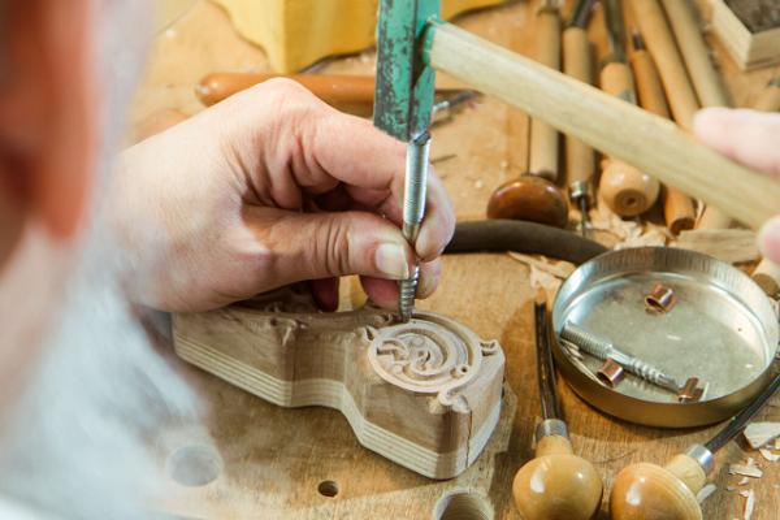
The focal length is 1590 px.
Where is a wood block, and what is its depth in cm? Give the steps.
Position in the image: (360, 372)
Edge pixels: (173, 320), (498, 414)
Size in pixels = √((498 - 173)² + (414 - 320)²) = 338 px
Real size ≈ 12.3 cm
Distance from the camera = focal length · real size / size in pixels = 1590 · 12.3 / 338 = 57.9 cm
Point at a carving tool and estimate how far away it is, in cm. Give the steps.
Position in the image: (317, 83)
Edge pixels: (198, 83), (476, 94)
Size in pixels = √((476 - 198)² + (94 - 83)²) = 278 px
Real size ≈ 12.0 cm
Distance from the camera = focal length · real size / size in pixels = 1590 · 12.0 / 278 = 68.6 cm
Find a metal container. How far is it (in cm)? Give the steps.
Position in the image: (671, 338)
Edge pixels: (554, 310), (775, 354)
Size in pixels = √((775 - 554)² + (354 - 310)²) = 225 px
Real size ≈ 8.8 cm
Distance from the camera = focal length · real size / size in pixels = 1590 · 8.8 / 225 = 62.2 cm
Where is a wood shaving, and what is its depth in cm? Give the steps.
Position in the image: (722, 243)
Edge pixels: (677, 238), (757, 248)
Size in pixels = √((757 - 677)² + (248 - 238)²) = 81 px
Real size ≈ 3.3 cm
Distance from the camera = focal length · real size / size in pixels = 1590 · 3.3 / 81 = 64.8 cm
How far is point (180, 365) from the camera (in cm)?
60.6
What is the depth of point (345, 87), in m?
0.690
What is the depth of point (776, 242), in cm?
44.5
